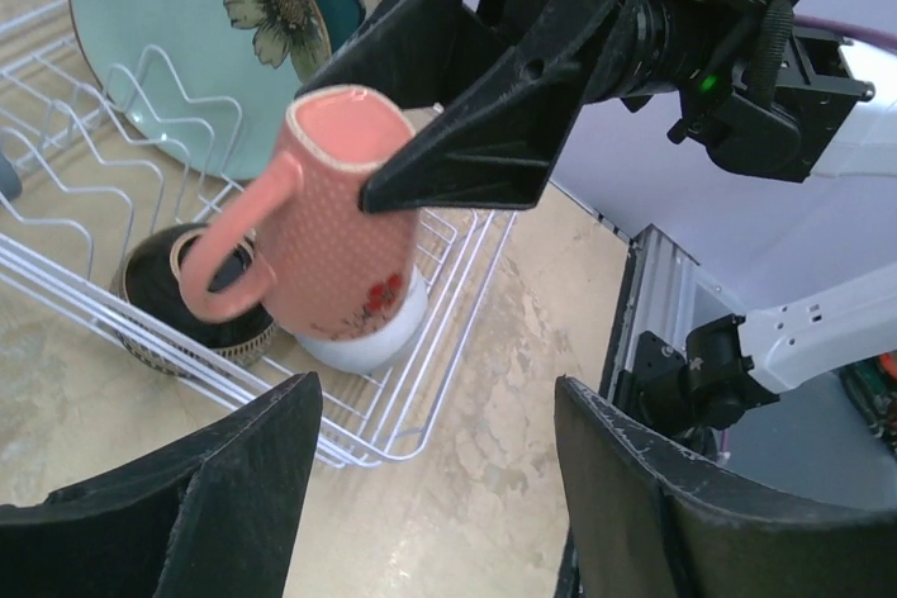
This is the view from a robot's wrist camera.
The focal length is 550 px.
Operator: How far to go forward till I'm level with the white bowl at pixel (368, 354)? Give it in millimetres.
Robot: 157 millimetres.
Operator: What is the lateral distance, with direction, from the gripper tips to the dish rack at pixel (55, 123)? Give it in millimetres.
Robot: 313 millimetres left.
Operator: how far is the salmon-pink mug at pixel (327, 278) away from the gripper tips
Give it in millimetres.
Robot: 104 millimetres.
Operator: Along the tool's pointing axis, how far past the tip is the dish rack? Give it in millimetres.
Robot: 303 millimetres.
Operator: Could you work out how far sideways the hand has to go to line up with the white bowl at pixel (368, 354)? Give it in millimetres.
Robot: 63 millimetres left.
